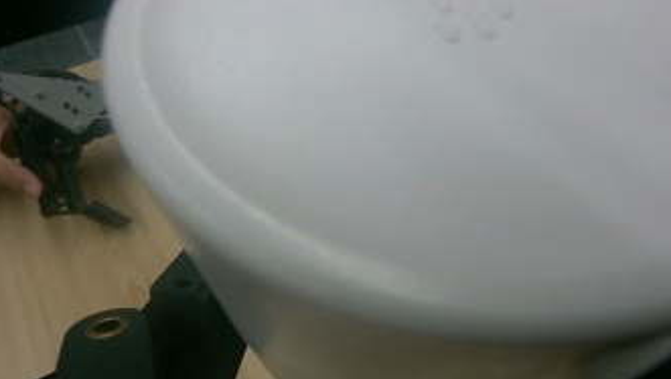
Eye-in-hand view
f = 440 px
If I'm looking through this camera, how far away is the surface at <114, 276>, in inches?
Maybe 16.1 in.
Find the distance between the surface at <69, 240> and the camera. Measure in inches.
17.1 in.
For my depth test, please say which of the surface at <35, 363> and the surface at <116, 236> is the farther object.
The surface at <116, 236> is deeper.
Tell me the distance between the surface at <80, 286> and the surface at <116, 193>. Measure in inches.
About 4.1 in apart.
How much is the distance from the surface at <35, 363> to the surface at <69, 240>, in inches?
Around 4.5 in, point to point.
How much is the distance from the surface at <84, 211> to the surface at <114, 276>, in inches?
It comes to 2.6 in.
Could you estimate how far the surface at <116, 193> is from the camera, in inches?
The camera is 18.3 in from the surface at <116, 193>.
